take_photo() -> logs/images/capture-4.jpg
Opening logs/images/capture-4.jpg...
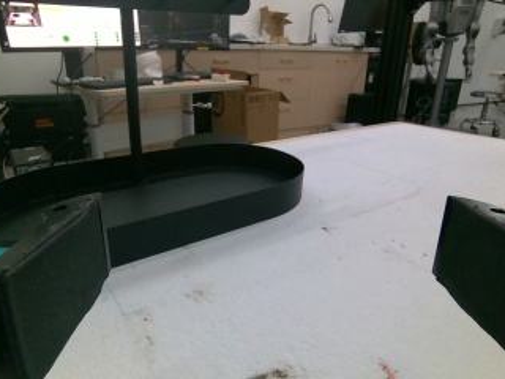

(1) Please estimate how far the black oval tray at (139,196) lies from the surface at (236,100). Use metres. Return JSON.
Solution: {"answer_m": 2.15}
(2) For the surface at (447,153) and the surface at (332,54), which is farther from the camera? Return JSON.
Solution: {"answer": "surface at (332,54)"}
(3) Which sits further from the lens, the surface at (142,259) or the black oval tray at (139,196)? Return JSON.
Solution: {"answer": "black oval tray at (139,196)"}
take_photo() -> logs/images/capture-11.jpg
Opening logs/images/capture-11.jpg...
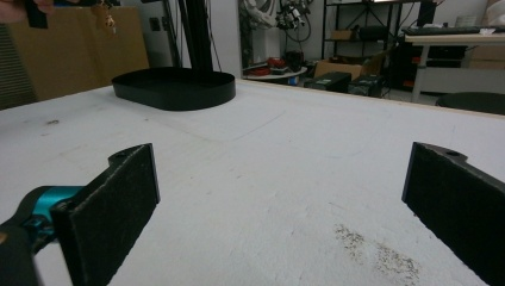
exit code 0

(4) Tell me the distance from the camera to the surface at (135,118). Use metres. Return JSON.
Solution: {"answer_m": 0.40}
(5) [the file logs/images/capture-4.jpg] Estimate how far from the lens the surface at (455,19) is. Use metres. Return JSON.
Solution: {"answer_m": 2.89}
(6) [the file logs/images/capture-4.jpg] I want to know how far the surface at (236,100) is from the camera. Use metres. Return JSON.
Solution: {"answer_m": 2.40}
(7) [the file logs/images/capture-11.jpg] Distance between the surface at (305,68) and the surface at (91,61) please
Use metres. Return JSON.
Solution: {"answer_m": 2.27}
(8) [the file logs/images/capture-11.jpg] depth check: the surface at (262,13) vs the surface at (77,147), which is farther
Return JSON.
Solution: {"answer": "surface at (262,13)"}
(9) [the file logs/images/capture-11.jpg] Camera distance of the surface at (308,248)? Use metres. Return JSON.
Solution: {"answer_m": 0.16}
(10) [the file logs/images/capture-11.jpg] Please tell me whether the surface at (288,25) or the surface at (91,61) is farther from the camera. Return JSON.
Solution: {"answer": "surface at (288,25)"}
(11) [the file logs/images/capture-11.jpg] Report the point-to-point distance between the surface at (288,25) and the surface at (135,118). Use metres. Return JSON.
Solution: {"answer_m": 2.85}
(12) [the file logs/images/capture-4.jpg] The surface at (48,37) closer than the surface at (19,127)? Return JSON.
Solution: {"answer": true}
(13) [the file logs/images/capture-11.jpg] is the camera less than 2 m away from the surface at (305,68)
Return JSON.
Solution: {"answer": false}
